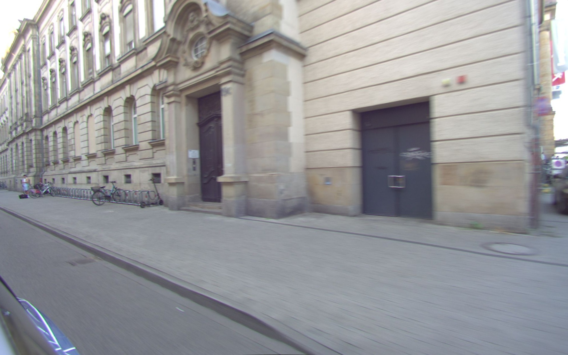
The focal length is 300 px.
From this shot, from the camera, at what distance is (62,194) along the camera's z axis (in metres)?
24.4

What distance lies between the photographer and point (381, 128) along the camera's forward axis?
8627 mm

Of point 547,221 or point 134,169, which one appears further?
point 134,169

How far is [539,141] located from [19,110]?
1899 inches

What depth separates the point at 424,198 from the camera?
7.93 meters

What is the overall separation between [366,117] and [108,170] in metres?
16.0

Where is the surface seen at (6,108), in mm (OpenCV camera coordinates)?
(-44386, -10781, 47883)

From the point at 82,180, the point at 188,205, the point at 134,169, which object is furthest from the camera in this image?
the point at 82,180

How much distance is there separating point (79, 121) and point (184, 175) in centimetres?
1679

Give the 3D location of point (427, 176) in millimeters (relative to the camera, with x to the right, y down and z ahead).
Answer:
(3929, -11, 7857)

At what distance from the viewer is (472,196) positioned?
6606 mm

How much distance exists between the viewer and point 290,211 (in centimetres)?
894

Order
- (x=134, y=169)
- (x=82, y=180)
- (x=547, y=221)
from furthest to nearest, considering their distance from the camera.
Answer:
(x=82, y=180), (x=134, y=169), (x=547, y=221)

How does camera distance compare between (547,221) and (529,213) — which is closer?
(529,213)

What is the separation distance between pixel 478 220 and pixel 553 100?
8.85ft

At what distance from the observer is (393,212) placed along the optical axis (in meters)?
8.45

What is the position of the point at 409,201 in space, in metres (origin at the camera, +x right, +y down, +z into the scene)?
(3.60, 0.69, 8.16)

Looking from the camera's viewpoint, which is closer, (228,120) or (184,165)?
(228,120)

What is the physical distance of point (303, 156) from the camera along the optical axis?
964 cm

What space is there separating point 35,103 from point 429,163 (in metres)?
38.1

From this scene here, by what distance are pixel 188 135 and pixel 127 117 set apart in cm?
829

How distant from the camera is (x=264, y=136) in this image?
886 centimetres

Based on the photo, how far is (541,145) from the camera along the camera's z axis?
587cm
